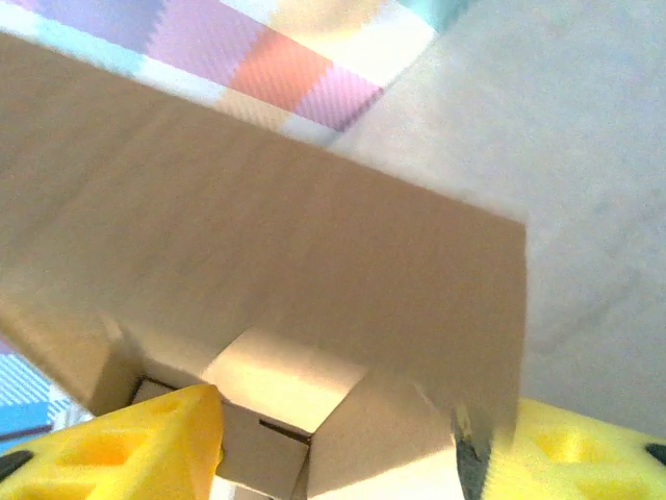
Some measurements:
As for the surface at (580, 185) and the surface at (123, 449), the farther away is the surface at (580, 185).
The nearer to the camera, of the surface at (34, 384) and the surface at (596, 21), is the surface at (596, 21).
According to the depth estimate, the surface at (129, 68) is 16.3 in from the camera.
